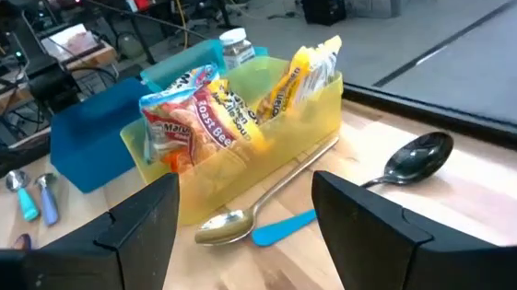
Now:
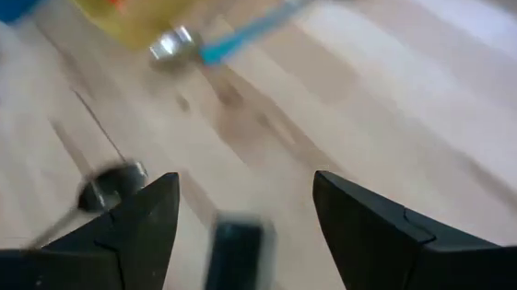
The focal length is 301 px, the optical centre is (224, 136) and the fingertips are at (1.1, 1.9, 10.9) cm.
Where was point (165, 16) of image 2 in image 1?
[222, 196]
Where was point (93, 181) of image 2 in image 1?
out of view
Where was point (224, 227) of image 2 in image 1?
out of view
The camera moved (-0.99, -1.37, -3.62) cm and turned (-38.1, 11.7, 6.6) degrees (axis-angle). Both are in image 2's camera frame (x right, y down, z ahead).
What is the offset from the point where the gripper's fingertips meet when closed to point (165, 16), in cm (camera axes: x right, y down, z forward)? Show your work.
Same point in image 1: (222, 196)
Lens distortion: small
Without the rotation = (222, 196) rotated by (38.1, -11.7, -6.6) degrees = (149, -14)
Shift in y = -14 - 16 = -30 px
Pixels from centre = -14 - 136 = -150 px
Depth = (focal length * move down - pixels from centre * move ahead) / shift = (301 * (-1.37) - (-150) * (-3.62)) / (-30) = (-412.37 - 543) / (-30) = -955.37 / (-30) = 31.8 cm
Right of the camera: about -6.2 cm
Down from the camera: about -12.9 cm
From the fingertips = (right, down, depth) - fingertips = (-6.2, -12.9, 31.8) - (1.1, 1.9, 10.9) = (-7.3, -14.8, 20.9) cm
Between the fingers? no
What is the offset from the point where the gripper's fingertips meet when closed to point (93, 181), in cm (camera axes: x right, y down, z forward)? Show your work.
Same point in image 1: out of view, so can't triangulate
Depth: about 29.2 cm
Right of the camera = (x - centre x) * depth / focal length = (93 - 224) * 29.2 / 301 = -12.7 cm
Down from the camera = (y - centre y) * depth / focal length = (181 - 136) * 29.2 / 301 = 4.4 cm
From the fingertips = (right, down, depth) - fingertips = (-12.7, 4.4, 29.2) - (1.1, 1.9, 10.9) = (-13.8, 2.5, 18.3) cm
Between the fingers? no
